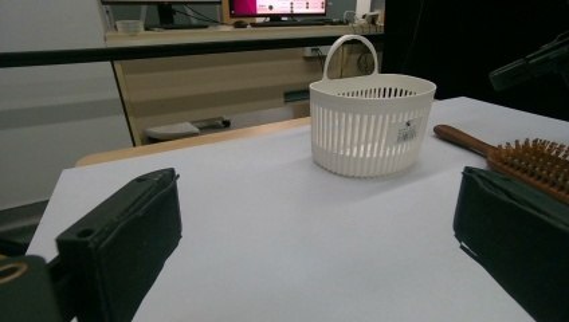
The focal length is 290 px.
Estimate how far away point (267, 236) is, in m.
0.265
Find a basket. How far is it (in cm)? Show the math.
Position in the image: (372, 126)
Edges: (310, 94), (426, 124)
Size in pixels = √((426 − 310)² + (124 − 94)²) = 120 px
Physical size ≈ 14.3 cm
Distance from the camera = focal length × physical size ÷ size in pixels = 290 × 14.3 ÷ 120 = 34.6 cm
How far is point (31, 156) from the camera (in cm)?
122.1
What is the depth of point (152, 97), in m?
1.358
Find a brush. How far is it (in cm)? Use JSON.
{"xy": [530, 157], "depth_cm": 33.1}
